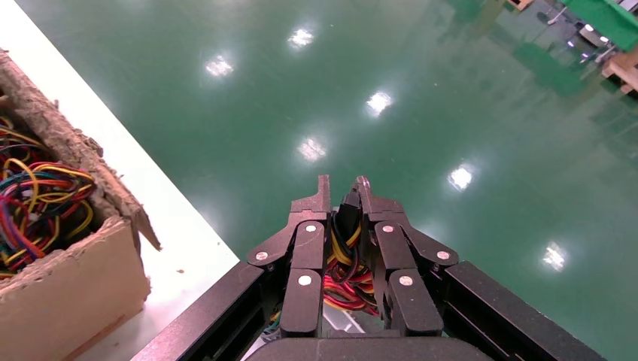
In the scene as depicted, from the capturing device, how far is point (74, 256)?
23.7 centimetres

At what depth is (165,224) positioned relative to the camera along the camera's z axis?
0.527m

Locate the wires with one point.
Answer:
[342,259]

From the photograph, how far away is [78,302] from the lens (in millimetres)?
277

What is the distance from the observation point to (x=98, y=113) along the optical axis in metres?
0.585

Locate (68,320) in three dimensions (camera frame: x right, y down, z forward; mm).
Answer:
(-221, 120, 285)

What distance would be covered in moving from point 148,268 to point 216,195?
1.037 metres

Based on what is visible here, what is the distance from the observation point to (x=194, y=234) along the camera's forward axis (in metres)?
0.538

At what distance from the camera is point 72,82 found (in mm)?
597

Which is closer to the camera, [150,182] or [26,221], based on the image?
[26,221]

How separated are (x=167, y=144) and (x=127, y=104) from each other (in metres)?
0.277

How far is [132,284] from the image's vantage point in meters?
0.332

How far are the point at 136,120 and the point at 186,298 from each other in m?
1.312

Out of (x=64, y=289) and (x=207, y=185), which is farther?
(x=207, y=185)

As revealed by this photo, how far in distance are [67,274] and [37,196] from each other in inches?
2.64

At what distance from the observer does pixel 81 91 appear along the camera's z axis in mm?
594

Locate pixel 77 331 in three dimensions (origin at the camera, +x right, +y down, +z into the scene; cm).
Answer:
(-23.1, 13.9, 30.7)
